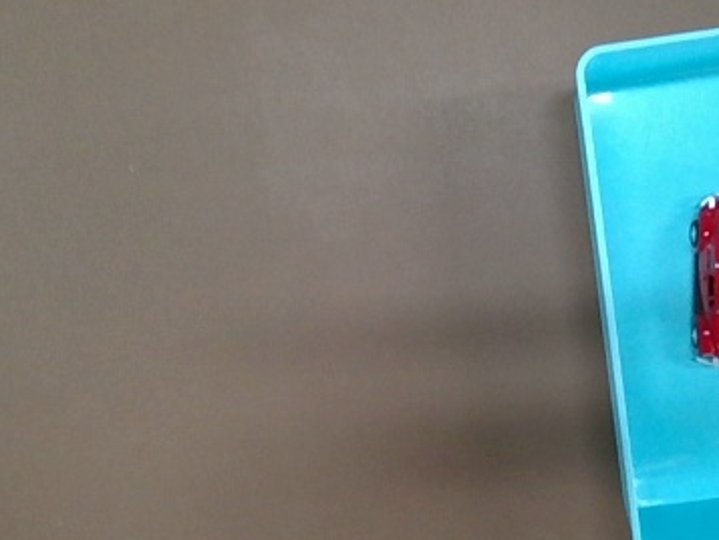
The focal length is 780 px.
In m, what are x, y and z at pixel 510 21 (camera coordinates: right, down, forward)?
(0.100, -0.164, 0.518)

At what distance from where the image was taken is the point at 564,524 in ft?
1.782

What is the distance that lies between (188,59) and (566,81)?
255 millimetres

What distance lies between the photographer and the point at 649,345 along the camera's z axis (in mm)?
521

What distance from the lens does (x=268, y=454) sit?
57.5 centimetres

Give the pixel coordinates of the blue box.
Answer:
[611, 311]

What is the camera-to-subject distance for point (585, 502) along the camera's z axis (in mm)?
539

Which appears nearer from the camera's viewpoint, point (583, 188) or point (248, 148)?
point (583, 188)

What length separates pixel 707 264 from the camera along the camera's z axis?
485mm

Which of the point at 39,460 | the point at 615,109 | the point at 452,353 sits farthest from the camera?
the point at 39,460

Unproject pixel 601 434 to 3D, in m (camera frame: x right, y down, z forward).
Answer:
(0.172, 0.117, 0.533)

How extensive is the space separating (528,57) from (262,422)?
31.5 cm

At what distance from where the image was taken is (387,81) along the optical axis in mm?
536

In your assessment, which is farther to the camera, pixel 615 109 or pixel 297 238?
pixel 297 238

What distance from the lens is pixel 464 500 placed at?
55.4 centimetres

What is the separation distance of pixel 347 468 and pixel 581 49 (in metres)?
0.334

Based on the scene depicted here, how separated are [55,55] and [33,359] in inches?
8.42

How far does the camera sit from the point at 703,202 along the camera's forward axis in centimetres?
50.2
